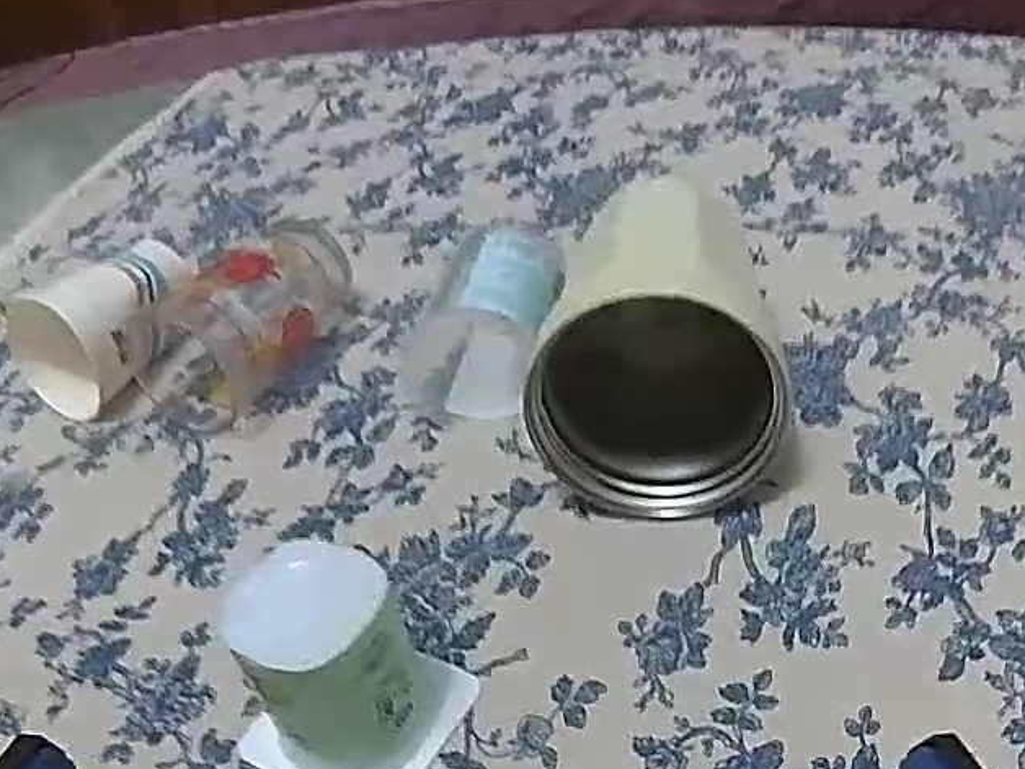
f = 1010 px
Query: If you slide a card upward over the picture from the bottom, which of the white paper cup near (79,337) or the green lime-print cup near (314,632) disappears sooner?
Result: The green lime-print cup.
Query: After exchanging the positions of the green lime-print cup near (314,632) and the white paper cup near (79,337), would the camera see the white paper cup near (79,337) as the nearer of the two?
Result: Yes.
Query: To place a cup beside the white paper cup near (79,337) on the side away from the green lime-print cup near (314,632), should it go left or right of the white paper cup near (79,337) in the image?
Result: Left.
Query: Which direction, right or left, must x grow across the image so that the white paper cup near (79,337) gets a larger x than the green lime-print cup near (314,632)?
Result: Left.
Query: Using a depth slice that isolates whichever of the green lime-print cup near (314,632) and the white paper cup near (79,337) is nearer, would the slice exclude the white paper cup near (79,337)?
Result: Yes.
